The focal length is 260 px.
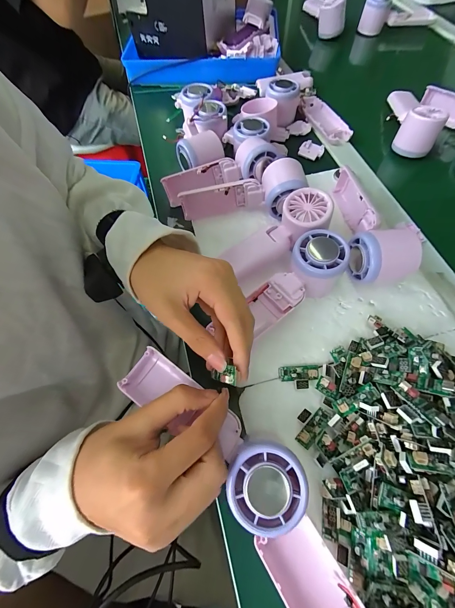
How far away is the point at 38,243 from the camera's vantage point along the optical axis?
0.722ft

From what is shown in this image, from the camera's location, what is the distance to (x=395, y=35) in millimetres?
621

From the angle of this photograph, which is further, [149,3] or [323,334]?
[149,3]

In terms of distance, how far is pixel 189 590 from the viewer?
1.200 feet

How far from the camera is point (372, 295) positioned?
0.297 m

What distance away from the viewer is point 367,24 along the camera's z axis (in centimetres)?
60.4

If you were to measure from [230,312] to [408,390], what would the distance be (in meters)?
0.157

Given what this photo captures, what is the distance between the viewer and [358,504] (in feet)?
0.634

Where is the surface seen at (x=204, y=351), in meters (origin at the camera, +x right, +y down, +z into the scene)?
(-0.019, 0.039, 0.214)

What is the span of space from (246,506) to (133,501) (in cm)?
7.5

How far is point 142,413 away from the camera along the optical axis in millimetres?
194

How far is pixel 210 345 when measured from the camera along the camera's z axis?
21.1 centimetres

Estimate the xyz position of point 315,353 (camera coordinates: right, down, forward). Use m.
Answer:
(0.092, 0.052, 0.272)

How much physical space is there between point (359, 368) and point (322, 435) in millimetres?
70

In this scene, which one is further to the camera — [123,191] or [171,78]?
[171,78]

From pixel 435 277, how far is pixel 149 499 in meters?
0.373

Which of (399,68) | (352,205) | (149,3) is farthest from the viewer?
(399,68)

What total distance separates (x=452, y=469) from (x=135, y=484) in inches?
8.45

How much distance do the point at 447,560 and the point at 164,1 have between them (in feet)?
2.610

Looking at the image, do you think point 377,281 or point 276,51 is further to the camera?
point 276,51

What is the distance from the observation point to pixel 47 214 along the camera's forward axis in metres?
0.226

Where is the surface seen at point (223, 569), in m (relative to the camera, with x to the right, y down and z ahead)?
(-0.005, 0.390, 0.385)

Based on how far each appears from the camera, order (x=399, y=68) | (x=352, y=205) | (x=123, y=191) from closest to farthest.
(x=123, y=191) → (x=352, y=205) → (x=399, y=68)
